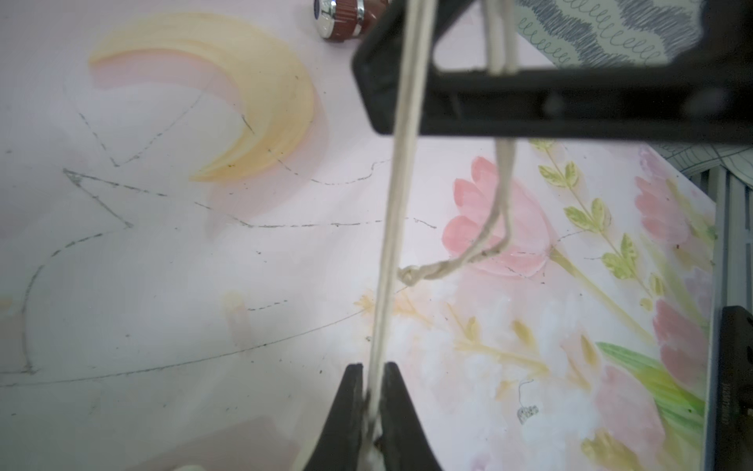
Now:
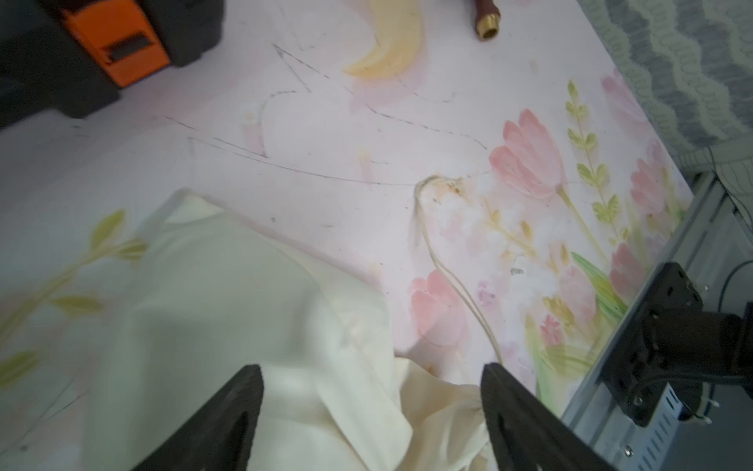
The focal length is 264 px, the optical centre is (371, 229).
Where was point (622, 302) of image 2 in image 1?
[693, 396]
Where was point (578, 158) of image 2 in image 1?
[563, 201]
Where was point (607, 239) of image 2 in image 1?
[638, 303]
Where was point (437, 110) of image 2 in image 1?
[352, 194]
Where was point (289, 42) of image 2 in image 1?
[94, 160]
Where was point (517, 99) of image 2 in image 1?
[463, 147]
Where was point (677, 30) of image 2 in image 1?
[627, 25]
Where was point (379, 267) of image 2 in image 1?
out of view
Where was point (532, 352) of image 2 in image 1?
out of view
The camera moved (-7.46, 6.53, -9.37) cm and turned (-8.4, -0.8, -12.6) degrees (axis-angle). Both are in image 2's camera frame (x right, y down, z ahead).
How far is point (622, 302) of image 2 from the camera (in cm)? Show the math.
Same point in image 1: (693, 396)
Lens distortion: small, but non-square pixels can throw off triangulation
Depth by eye ≈ 32.5 cm
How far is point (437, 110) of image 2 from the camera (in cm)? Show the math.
Same point in image 1: (352, 194)
Lens distortion: small, but non-square pixels can throw off triangulation
Depth by eye ≈ 28.6 cm
